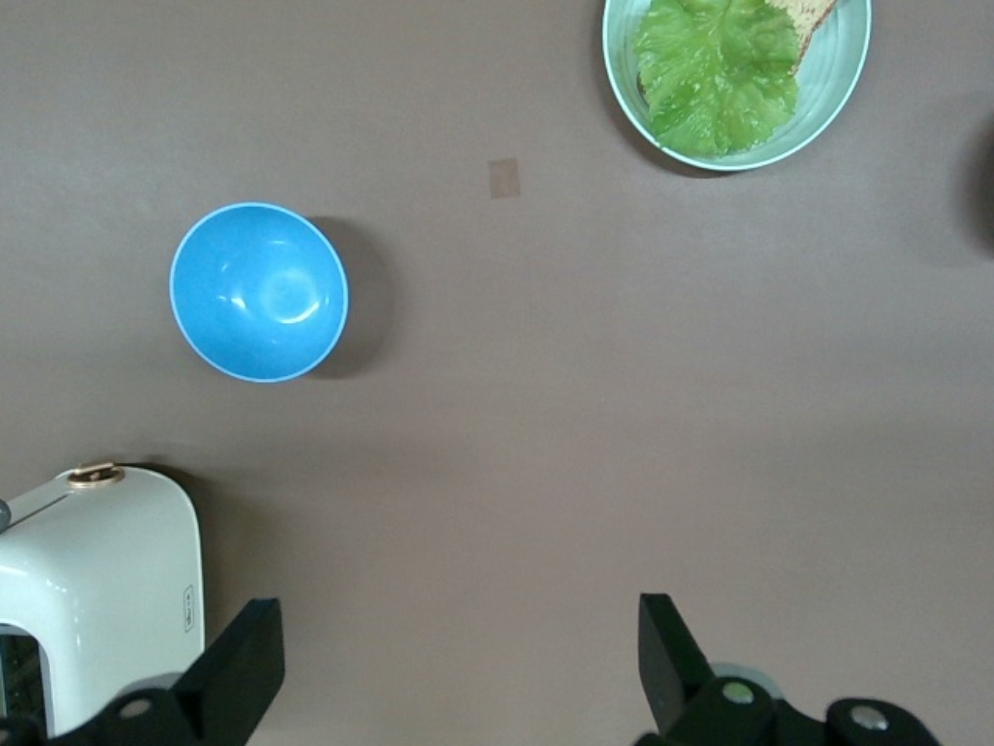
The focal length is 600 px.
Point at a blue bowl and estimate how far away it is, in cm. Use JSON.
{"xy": [257, 278], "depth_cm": 49.2}
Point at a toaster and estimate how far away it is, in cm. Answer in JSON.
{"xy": [101, 586], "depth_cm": 41.3}
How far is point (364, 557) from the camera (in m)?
0.552
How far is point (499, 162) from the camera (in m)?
0.485
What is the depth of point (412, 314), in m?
0.509
